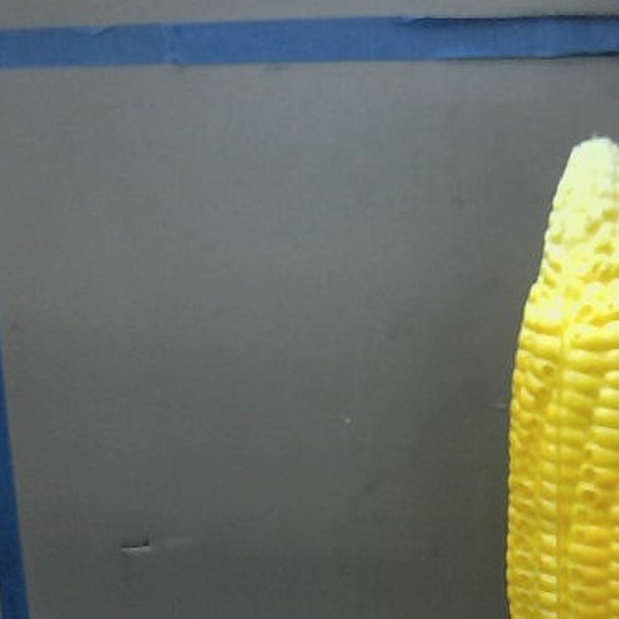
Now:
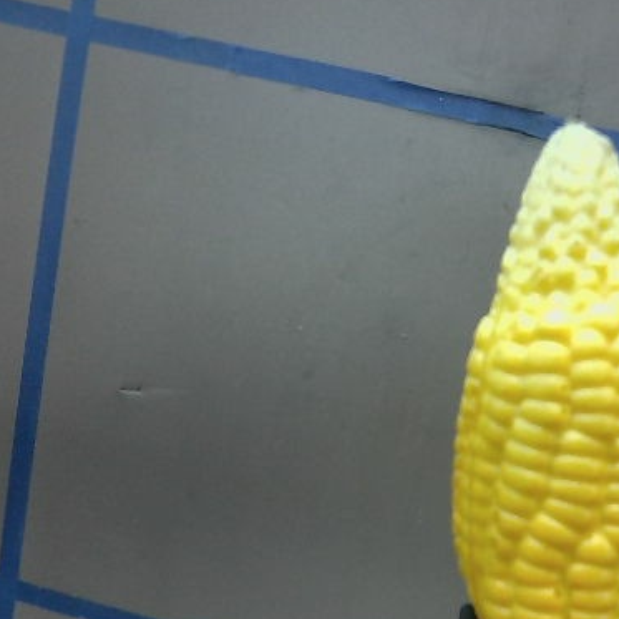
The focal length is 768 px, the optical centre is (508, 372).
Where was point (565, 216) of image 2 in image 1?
moved
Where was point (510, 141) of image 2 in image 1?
[612, 73]
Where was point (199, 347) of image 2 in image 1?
[214, 472]
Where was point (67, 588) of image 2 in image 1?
out of view
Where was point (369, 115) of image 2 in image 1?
[385, 82]
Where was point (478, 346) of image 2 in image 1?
moved
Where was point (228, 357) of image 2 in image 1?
[255, 479]
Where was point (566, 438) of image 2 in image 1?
moved
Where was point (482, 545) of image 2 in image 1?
moved
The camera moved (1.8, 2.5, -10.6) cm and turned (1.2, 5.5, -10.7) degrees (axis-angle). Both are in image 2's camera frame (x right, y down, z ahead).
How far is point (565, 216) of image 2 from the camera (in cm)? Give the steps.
Match in image 1: it moved, so can't triangulate
Estimated depth ≈ 12.5 cm
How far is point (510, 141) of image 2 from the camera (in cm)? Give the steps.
Match in image 1: (612, 73)
Lens distortion: small
Corrected for the turn = (612, 73) rotated by (-1.2, -5.5, 10.7) degrees = (589, 112)
Shift in x = 589 - 510 = 79 px
Pixels from centre = 589 - 508 = 81 px
Depth = (focal length * move right - pixels from centre * move ahead) / shift = (768 * 1.8 - 81 * (-10.6)) / 79 = (1382.4 - (-858.6)) / 79 = 2241 / 79 = 28.4 cm
